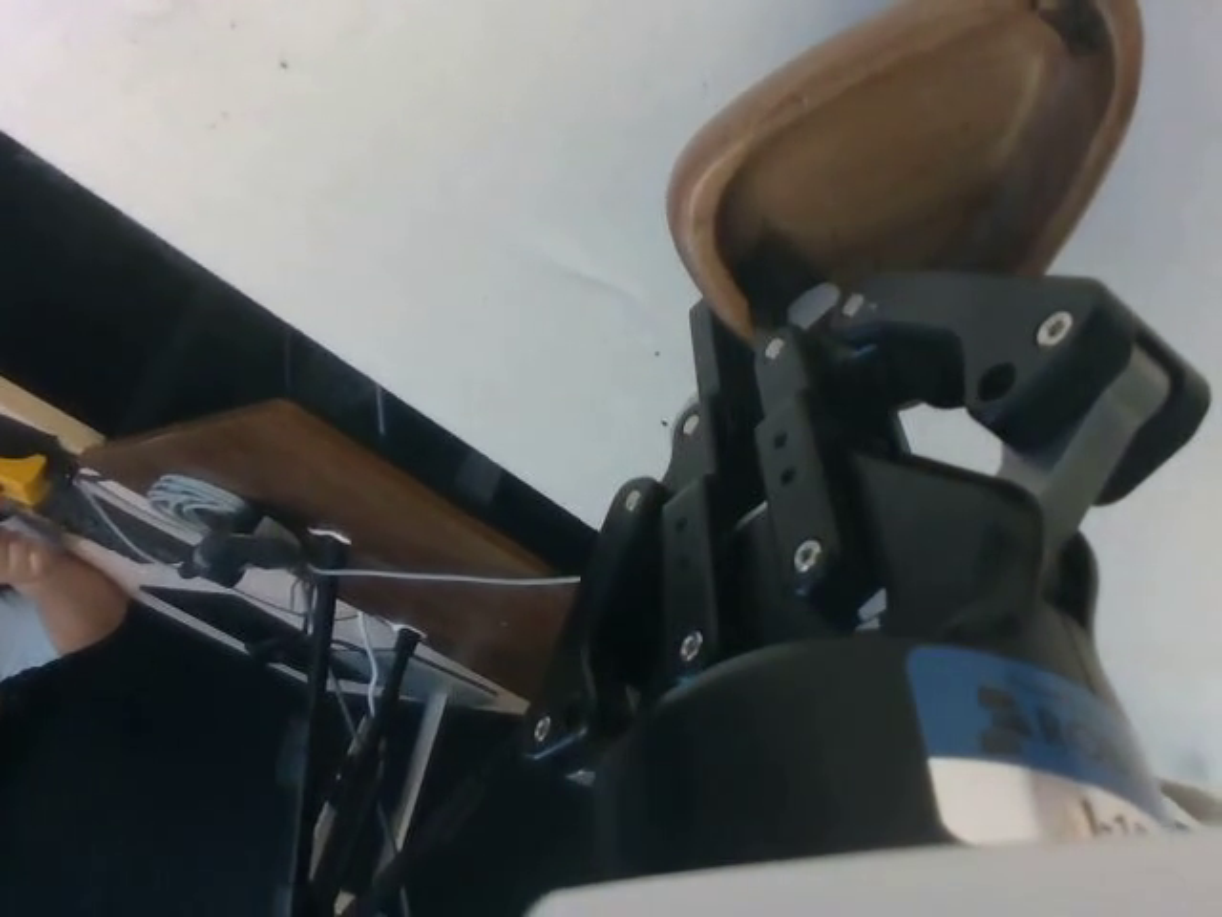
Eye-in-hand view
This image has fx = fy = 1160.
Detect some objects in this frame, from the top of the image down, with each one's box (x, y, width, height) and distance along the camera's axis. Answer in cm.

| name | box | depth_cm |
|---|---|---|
| yellow tool | [0, 455, 52, 53] | 107.0 |
| coiled grey cable | [147, 474, 103, 59] | 102.2 |

